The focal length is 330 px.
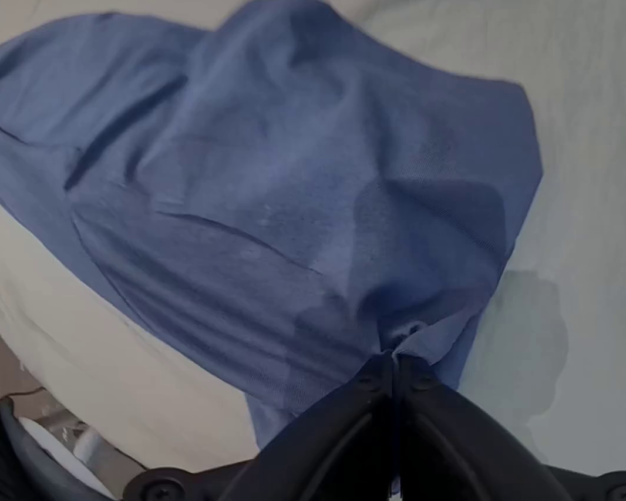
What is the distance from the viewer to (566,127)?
0.451 ft

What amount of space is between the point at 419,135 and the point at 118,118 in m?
0.191

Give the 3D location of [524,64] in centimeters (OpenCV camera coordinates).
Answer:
(11.9, -11.1, 14.7)

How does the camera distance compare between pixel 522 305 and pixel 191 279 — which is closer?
pixel 522 305

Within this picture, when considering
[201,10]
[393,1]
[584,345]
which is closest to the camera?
[584,345]

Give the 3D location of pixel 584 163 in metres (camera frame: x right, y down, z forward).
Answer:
(0.145, -0.046, 0.134)

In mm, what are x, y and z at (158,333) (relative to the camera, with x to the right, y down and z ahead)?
(-87, 46, 173)

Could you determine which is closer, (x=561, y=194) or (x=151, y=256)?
(x=561, y=194)

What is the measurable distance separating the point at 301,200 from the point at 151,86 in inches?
5.36

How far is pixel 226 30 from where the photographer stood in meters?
0.182

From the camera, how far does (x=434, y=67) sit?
157 millimetres

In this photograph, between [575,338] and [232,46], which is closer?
[575,338]

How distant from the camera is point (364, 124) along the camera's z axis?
14.7 centimetres

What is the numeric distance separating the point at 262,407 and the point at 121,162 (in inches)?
6.42

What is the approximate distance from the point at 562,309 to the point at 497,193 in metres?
0.069

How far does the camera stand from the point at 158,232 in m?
0.176

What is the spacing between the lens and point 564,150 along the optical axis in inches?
5.39

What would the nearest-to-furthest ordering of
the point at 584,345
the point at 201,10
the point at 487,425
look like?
the point at 487,425 → the point at 584,345 → the point at 201,10

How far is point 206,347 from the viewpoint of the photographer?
0.538 ft

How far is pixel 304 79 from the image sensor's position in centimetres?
16.4

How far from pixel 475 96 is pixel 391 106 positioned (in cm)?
4.9

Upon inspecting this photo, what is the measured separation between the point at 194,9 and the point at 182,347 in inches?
9.00

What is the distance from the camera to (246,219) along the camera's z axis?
0.528ft
